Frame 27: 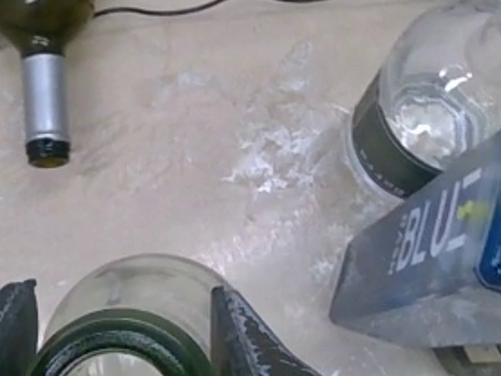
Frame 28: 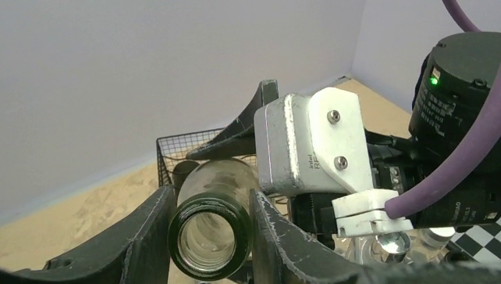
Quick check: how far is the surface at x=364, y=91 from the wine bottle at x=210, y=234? Around 101.5 cm, point to point.
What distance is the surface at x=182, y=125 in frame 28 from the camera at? It's 87.4 cm away.
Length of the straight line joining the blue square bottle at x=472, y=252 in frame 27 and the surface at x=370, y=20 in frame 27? About 33.6 cm apart.
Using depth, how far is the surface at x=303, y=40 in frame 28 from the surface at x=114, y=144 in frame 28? approx 57.3 cm
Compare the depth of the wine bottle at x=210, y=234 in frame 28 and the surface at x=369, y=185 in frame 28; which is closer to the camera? That would be the wine bottle at x=210, y=234 in frame 28.
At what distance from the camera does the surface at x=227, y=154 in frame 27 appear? Looks like 54.1 cm.
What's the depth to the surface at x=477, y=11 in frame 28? The camera is 75.7 cm from the surface at x=477, y=11 in frame 28.
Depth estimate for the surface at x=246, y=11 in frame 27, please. Looks like 56.4 cm.
